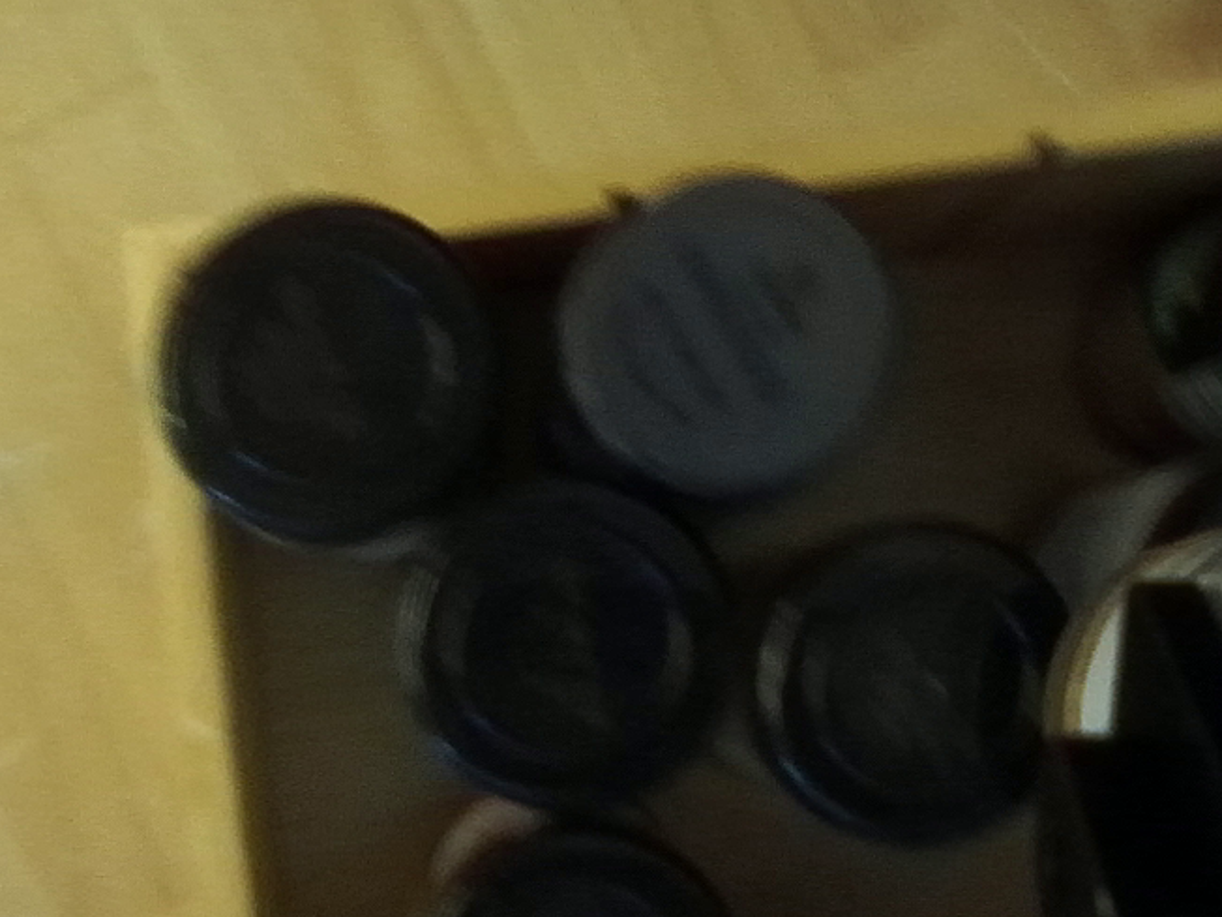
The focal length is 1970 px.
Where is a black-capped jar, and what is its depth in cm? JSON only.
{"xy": [566, 634], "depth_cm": 25.0}
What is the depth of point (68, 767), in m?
0.357
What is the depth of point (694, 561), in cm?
25.3
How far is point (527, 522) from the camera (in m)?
0.250
